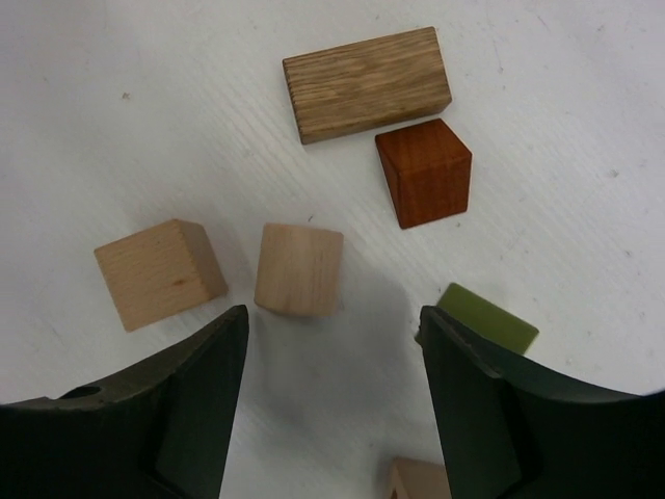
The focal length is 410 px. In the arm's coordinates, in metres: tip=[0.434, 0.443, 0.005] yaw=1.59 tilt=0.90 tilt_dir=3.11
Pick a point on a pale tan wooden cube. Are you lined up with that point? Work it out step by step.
Pale tan wooden cube: pixel (299, 268)
Going straight down, the gripper lands at: (337, 305)
Error right in the picture ≈ -0.014 m
Error up in the picture ≈ 0.013 m
Picture right, in the arm's axes = (cos(yaw), sin(yaw)) = (cos(1.59), sin(1.59)) = (-0.019, 1.000)
Picture up, in the arm's axes = (-sin(yaw), cos(yaw)) = (-1.000, -0.019)
Move = error right × picture right + error up × picture up = -0.014 × (-0.019, 1.000) + 0.013 × (-1.000, -0.019) = (-0.013, -0.014) m
Target = tip + move = (0.434, 0.443) + (-0.013, -0.014) = (0.421, 0.429) m
Distance to move = √((-0.013)² + (-0.014)²) = 0.019 m
Lined up (within 0.02 m)? 0.019 < 0.02, so yes
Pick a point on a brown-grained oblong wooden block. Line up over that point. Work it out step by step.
Brown-grained oblong wooden block: pixel (368, 83)
Going straight down, the gripper lands at: (337, 305)
Error right in the picture ≈ 0.009 m
Error up in the picture ≈ 0.077 m
Picture right, in the arm's axes = (cos(yaw), sin(yaw)) = (cos(1.59), sin(1.59)) = (-0.019, 1.000)
Picture up, in the arm's axes = (-sin(yaw), cos(yaw)) = (-1.000, -0.019)
Move = error right × picture right + error up × picture up = 0.009 × (-0.019, 1.000) + 0.077 × (-1.000, -0.019) = (-0.077, 0.008) m
Target = tip + move = (0.434, 0.443) + (-0.077, 0.008) = (0.357, 0.451) m
Distance to move = √((-0.077)² + 0.008²) = 0.077 m
Lined up before the move (within 0.02 m)? 0.077 ≥ 0.02, so no
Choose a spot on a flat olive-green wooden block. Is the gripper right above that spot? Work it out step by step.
Flat olive-green wooden block: pixel (486, 320)
Going straight down, the gripper lands at: (337, 305)
Error right in the picture ≈ 0.057 m
Error up in the picture ≈ -0.006 m
Picture right, in the arm's axes = (cos(yaw), sin(yaw)) = (cos(1.59), sin(1.59)) = (-0.019, 1.000)
Picture up, in the arm's axes = (-sin(yaw), cos(yaw)) = (-1.000, -0.019)
Move = error right × picture right + error up × picture up = 0.057 × (-0.019, 1.000) + (-0.006) × (-1.000, -0.019) = (0.005, 0.057) m
Target = tip + move = (0.434, 0.443) + (0.005, 0.057) = (0.439, 0.500) m
Distance to move = √(0.005² + 0.057²) = 0.057 m
Lined up (within 0.02 m)? 0.057 ≥ 0.02, so no
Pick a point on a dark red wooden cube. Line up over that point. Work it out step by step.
Dark red wooden cube: pixel (424, 172)
Going straight down, the gripper lands at: (337, 305)
Error right in the picture ≈ 0.031 m
Error up in the picture ≈ 0.048 m
Picture right, in the arm's axes = (cos(yaw), sin(yaw)) = (cos(1.59), sin(1.59)) = (-0.019, 1.000)
Picture up, in the arm's axes = (-sin(yaw), cos(yaw)) = (-1.000, -0.019)
Move = error right × picture right + error up × picture up = 0.031 × (-0.019, 1.000) + 0.048 × (-1.000, -0.019) = (-0.049, 0.030) m
Target = tip + move = (0.434, 0.443) + (-0.049, 0.030) = (0.385, 0.473) m
Distance to move = √((-0.049)² + 0.030²) = 0.057 m
Lined up before the move (within 0.02 m)? 0.057 ≥ 0.02, so no
